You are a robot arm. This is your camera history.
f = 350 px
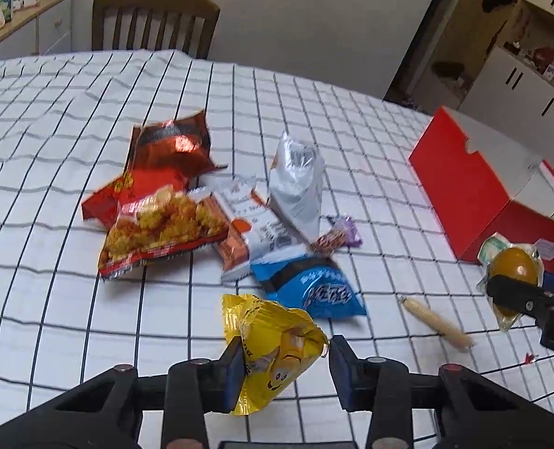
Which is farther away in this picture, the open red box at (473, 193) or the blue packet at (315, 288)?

the open red box

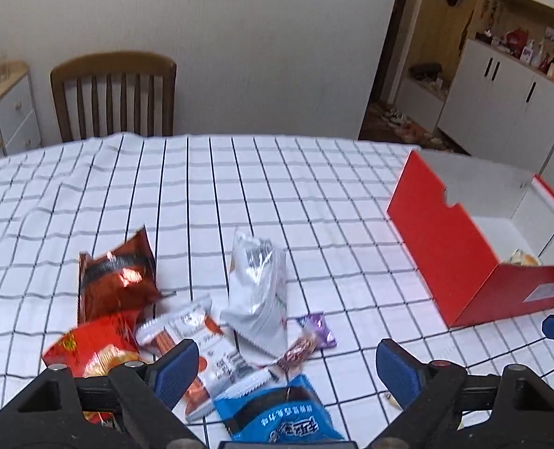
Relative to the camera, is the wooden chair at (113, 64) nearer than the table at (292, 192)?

nope

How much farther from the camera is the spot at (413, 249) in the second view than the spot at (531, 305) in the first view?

23.9 cm

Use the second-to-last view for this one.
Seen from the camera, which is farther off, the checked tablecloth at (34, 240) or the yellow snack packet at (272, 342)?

the checked tablecloth

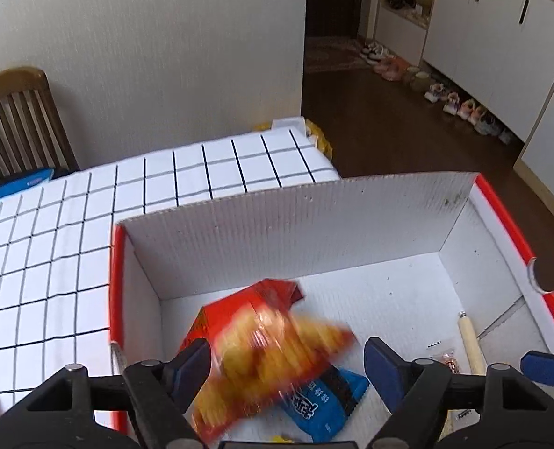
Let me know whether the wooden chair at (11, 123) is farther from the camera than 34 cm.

yep

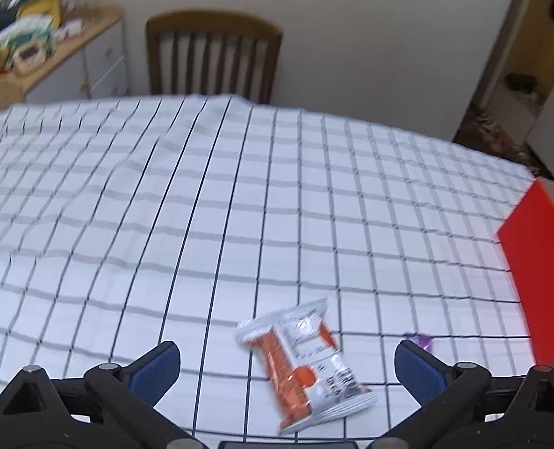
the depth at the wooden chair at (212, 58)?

96.3 cm

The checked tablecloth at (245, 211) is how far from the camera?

34.5 cm

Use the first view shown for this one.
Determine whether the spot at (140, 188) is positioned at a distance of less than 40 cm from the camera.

yep

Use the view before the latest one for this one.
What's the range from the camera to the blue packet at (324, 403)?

18.7 cm

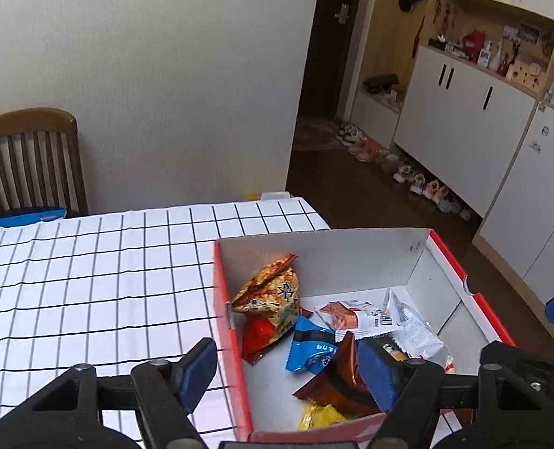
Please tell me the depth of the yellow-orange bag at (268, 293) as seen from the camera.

31.9 cm

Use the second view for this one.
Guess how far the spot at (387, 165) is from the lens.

55.2 cm

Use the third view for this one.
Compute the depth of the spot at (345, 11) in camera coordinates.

223.9 cm

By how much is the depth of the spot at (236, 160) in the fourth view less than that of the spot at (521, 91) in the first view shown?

125.0 cm

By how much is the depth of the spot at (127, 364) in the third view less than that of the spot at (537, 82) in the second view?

126.2 cm

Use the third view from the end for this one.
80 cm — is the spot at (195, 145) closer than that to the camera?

yep

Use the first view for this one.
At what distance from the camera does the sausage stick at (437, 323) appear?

27.3 cm

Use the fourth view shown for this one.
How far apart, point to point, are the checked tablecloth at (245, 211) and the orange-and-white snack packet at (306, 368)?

17.5 cm

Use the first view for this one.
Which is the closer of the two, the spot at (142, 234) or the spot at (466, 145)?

the spot at (142, 234)

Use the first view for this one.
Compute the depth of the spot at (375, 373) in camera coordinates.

9.1 cm

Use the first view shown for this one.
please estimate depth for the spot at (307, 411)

20.2 cm

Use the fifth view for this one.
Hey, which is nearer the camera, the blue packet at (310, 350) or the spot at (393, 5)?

the blue packet at (310, 350)

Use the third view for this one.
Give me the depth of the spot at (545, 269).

107.5 cm

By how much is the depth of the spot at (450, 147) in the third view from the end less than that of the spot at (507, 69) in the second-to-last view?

54.1 cm

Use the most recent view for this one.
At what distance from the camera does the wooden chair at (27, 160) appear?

87.3 cm

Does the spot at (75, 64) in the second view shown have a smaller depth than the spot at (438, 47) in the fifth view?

yep

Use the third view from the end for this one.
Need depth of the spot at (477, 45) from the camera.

142.1 cm

